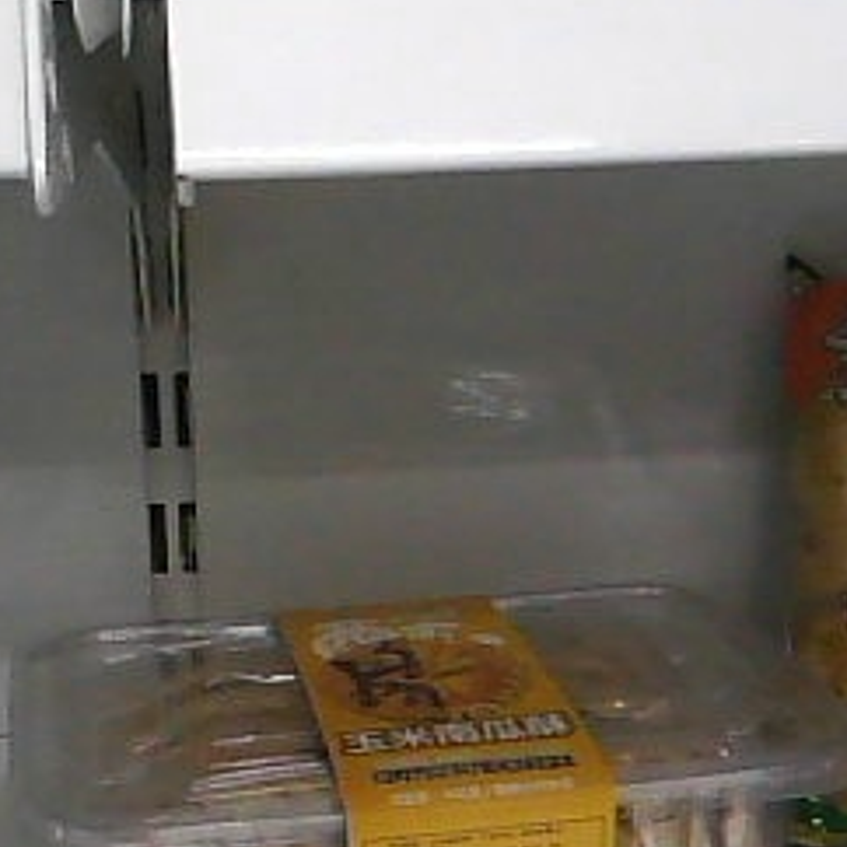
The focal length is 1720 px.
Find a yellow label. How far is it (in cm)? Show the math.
Location: (439, 803)
Edge pixels: (346, 840), (613, 781)
Size in the image = sqrt((613 - 346)^2 + (840 - 781)^2) = 273 px
True size ≈ 7.5 cm
Distance from the camera = focal length * true size / size in the image = 1720 * 7.5 / 273 = 47.3 cm
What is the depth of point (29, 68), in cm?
25.6
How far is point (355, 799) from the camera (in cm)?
46.0
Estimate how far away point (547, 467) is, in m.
0.65
